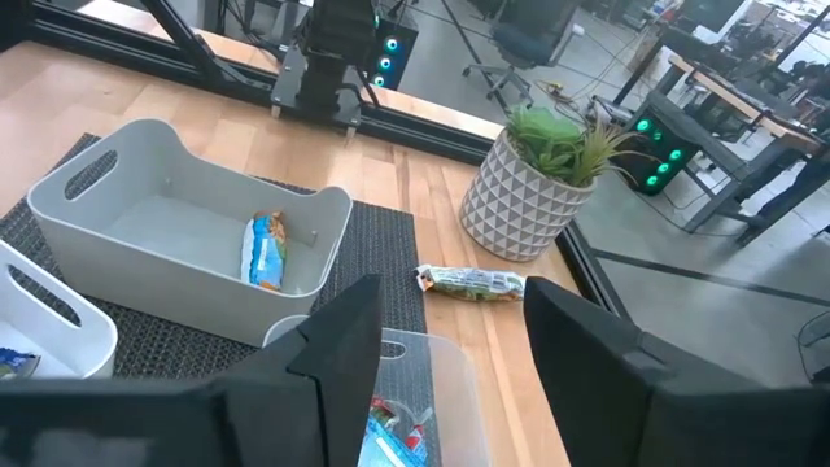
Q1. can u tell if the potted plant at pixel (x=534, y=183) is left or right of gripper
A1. Right, no doubt.

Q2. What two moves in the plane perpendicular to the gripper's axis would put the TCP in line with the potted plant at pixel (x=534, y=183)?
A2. Shift 12.2 cm right and 5.7 cm down.

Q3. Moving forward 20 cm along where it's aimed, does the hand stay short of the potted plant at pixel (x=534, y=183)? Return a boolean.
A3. True

